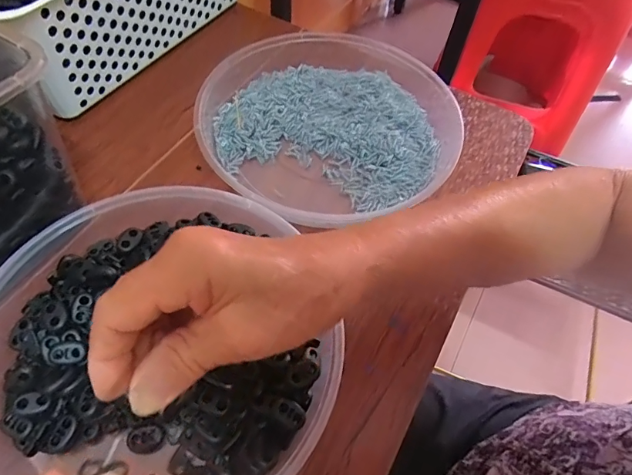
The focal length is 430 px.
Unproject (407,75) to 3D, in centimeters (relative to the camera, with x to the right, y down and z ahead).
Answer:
(9.6, -17.0, 45.3)

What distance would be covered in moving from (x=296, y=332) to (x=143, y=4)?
0.370 metres

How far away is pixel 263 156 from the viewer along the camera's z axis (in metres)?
0.397

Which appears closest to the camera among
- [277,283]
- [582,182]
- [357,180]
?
[277,283]

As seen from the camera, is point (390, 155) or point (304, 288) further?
point (390, 155)

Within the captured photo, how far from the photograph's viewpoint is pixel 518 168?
1.378 feet

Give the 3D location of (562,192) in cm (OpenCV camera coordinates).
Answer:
(14.5, -2.7, 25.4)

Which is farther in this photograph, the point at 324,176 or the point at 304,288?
the point at 324,176

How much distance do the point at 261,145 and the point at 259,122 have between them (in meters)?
0.024

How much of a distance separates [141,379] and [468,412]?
1.038ft

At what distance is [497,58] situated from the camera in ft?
4.074

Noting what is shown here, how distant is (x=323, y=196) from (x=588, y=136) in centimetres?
162.8

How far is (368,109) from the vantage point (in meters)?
0.424

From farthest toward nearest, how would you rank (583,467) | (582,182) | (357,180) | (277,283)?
(357,180) → (582,182) → (583,467) → (277,283)

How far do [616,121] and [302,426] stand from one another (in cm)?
182.1

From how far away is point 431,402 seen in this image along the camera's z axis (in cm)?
39.6

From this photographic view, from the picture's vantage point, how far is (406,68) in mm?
447

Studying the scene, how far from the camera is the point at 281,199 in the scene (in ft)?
1.225

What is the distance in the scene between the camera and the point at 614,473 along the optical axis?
218mm

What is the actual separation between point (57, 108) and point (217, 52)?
19.0 centimetres

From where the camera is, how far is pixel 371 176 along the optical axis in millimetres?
388

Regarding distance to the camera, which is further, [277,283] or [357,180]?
[357,180]

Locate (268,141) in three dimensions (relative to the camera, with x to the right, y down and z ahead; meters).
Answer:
(-0.044, -0.089, 0.401)
